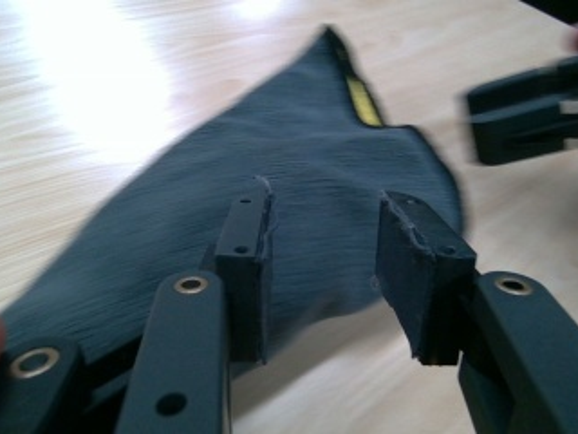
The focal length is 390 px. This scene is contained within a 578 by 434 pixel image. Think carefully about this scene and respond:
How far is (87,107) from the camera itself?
0.793ft

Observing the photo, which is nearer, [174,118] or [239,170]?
[239,170]

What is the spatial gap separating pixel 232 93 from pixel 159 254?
15.7 cm

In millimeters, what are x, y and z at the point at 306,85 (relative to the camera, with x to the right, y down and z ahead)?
(12, -91, 272)

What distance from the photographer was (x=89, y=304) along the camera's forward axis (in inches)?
4.97

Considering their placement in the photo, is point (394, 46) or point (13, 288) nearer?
point (13, 288)

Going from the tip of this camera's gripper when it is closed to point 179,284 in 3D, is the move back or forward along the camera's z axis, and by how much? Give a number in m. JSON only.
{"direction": "back", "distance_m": 0.039}

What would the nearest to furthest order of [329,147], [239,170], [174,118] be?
1. [239,170]
2. [329,147]
3. [174,118]

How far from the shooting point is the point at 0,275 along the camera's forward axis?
0.168 m

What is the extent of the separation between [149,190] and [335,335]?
10.7cm

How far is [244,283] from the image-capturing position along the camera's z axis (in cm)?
7.6

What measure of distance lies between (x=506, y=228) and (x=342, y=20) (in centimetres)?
24.3

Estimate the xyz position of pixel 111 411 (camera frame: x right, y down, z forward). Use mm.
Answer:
(-28, 31, 61)

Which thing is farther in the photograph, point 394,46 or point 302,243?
point 394,46

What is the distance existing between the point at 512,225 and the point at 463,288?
17.8 centimetres

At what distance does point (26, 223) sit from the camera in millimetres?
185

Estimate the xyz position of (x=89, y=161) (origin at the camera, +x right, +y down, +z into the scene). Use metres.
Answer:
(-0.110, -0.030, 0.214)

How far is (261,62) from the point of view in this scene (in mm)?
298

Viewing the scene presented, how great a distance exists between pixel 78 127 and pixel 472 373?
0.238m

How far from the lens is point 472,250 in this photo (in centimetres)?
7.6

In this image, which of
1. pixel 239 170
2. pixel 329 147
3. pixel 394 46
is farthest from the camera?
pixel 394 46

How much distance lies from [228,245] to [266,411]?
97 millimetres

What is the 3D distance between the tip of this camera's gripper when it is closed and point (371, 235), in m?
0.074

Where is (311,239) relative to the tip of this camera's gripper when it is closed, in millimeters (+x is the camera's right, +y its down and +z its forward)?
(0, 8, 57)

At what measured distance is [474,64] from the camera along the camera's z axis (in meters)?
0.339

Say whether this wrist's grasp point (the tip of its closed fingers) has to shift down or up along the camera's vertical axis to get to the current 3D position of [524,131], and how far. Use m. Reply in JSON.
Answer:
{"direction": "up", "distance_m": 0.039}

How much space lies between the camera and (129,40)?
11.61 inches
